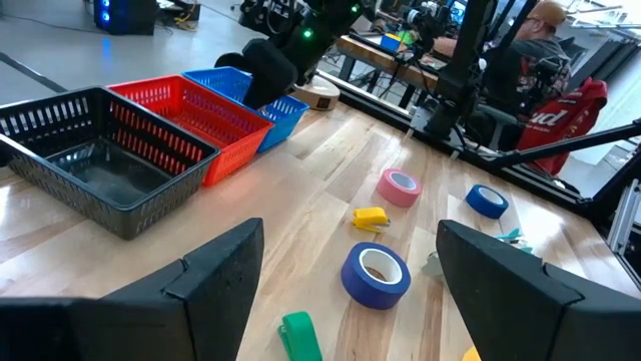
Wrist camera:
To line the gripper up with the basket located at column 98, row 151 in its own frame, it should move 10 inches left and 1 inch down.
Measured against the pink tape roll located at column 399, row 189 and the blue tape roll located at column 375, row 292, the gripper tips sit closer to the blue tape roll.
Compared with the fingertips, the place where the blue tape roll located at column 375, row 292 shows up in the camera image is lower.
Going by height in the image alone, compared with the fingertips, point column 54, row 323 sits lower.
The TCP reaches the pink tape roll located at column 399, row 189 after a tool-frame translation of 4 inches right, 4 inches down and 13 inches forward.
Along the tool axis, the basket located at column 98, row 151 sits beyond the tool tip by 9 inches.
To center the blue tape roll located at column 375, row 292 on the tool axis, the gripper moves 1 inch right and 5 inches down.
